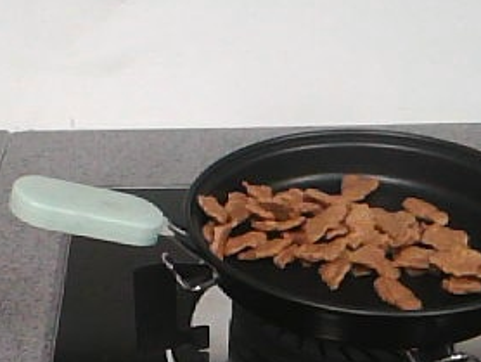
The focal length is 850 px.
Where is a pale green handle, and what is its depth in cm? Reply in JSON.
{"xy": [57, 205], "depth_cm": 34.0}
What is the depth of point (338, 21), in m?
0.618
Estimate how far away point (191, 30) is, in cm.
62.2
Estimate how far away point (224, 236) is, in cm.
39.7
